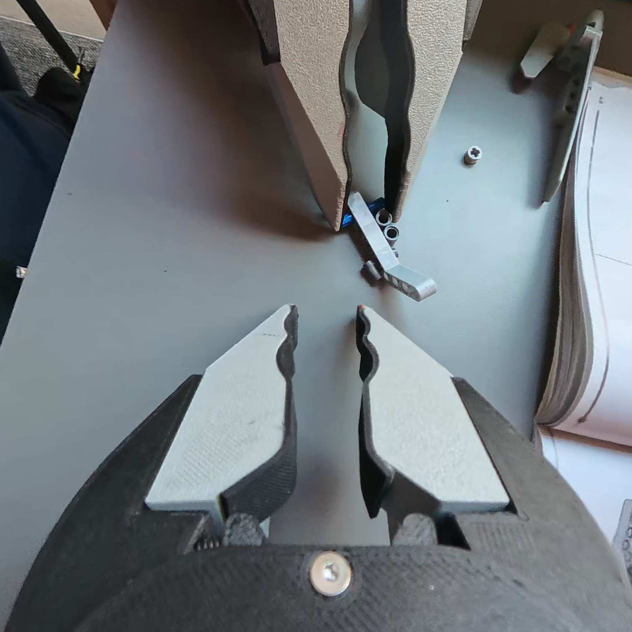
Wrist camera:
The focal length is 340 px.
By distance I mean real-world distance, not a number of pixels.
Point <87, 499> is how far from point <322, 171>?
about 126 mm

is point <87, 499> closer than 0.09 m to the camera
yes

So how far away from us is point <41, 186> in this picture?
about 245 mm

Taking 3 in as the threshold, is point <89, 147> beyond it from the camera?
yes

